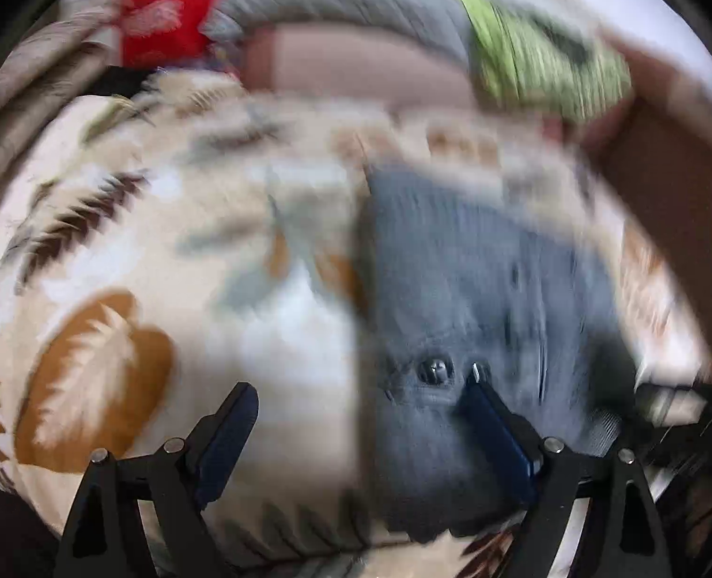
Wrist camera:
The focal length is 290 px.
* **the cream leaf-print blanket located at (124, 265) depth value:** 6.6 inches.
* **depth to the point at (121, 353):** 5.0 inches.
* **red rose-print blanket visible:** No.
